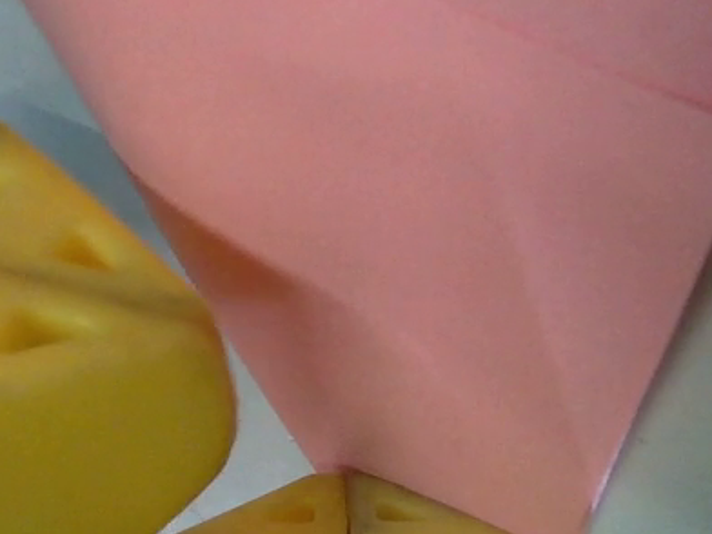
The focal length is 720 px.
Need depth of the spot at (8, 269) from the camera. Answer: 2.2 in
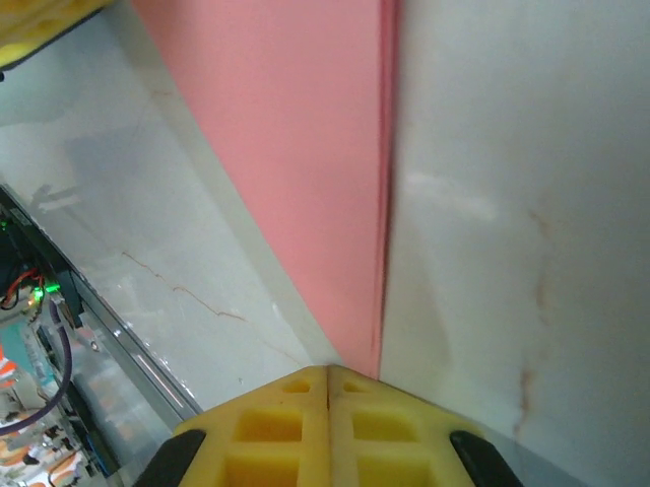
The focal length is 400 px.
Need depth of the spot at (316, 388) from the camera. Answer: 3.1 in
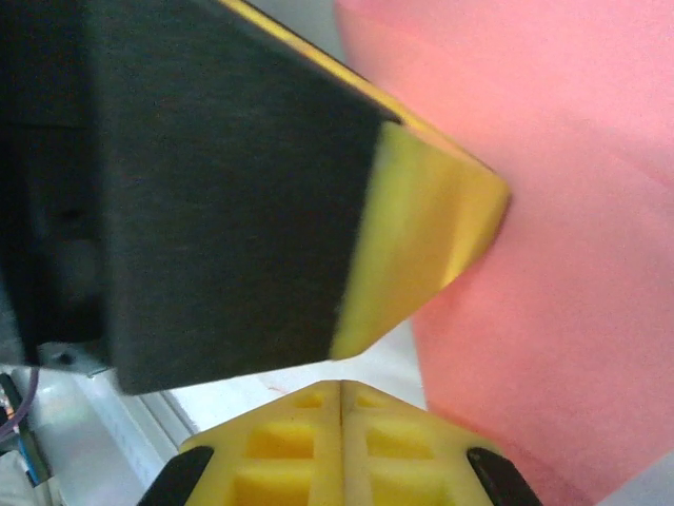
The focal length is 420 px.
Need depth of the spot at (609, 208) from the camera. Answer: 2.6 in
